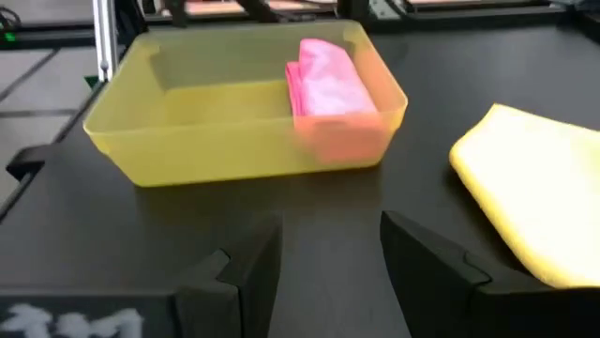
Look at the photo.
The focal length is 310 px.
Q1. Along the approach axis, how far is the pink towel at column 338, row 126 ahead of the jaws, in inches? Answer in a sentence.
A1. Moving straight along its axis, the tool tip reaches the level of the pink towel at column 338, row 126 after 5.7 inches.

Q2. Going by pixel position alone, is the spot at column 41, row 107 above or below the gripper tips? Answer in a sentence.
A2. The spot at column 41, row 107 appears above the gripper tips in the picture.

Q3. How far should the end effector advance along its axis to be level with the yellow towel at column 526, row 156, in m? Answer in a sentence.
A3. To be level with the yellow towel at column 526, row 156, the gripper must still advance 0.163 metres.

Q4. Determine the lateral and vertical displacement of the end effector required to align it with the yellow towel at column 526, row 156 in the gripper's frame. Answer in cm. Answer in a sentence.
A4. To center the yellow towel at column 526, row 156 on the tool axis, the gripper moves 19.1 centimetres right and 2.8 centimetres down.

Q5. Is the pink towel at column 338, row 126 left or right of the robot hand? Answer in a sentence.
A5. Relative to the end effector, the pink towel at column 338, row 126 falls on the right.

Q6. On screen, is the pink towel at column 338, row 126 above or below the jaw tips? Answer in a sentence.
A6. The pink towel at column 338, row 126 appears above the jaw tips in the image.

